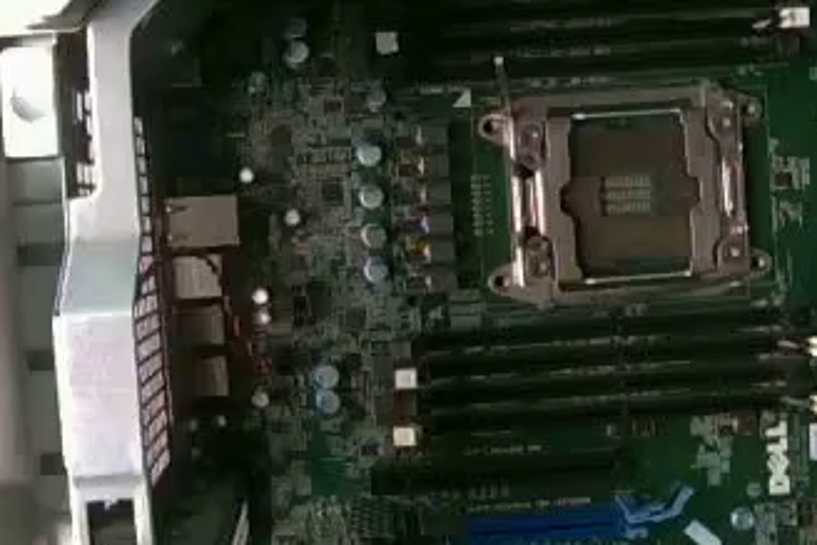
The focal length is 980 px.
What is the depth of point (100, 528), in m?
0.204
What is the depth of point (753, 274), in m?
0.352
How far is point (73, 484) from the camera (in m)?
0.203
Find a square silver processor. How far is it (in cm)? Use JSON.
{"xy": [631, 210], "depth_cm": 35.0}
